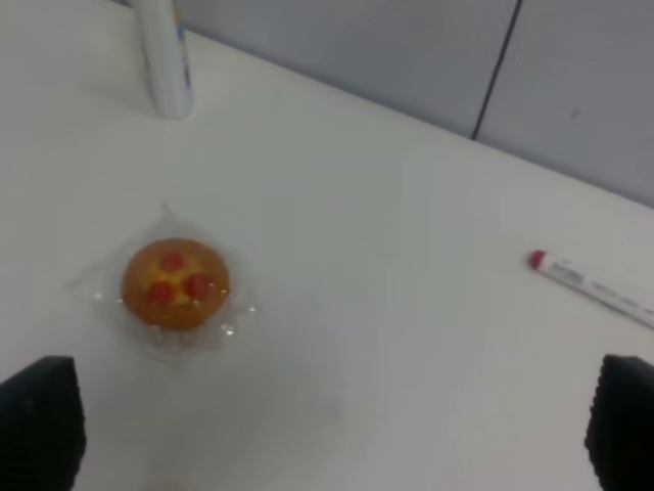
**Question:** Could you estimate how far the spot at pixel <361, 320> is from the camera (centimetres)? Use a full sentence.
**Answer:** The distance between the lens and the spot at pixel <361, 320> is 45.2 cm.

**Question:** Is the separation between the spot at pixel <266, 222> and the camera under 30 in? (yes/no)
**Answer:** yes

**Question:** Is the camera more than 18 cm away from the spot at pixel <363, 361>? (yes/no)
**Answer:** yes

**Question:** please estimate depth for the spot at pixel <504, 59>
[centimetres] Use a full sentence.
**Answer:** From the lens, the spot at pixel <504, 59> is about 49.1 cm away.

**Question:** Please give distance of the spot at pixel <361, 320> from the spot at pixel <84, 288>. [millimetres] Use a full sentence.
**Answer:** The vector from the spot at pixel <361, 320> to the spot at pixel <84, 288> has a length of 202 mm.

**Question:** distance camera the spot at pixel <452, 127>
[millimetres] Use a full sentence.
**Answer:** The estimated depth of the spot at pixel <452, 127> from the camera is 571 mm.

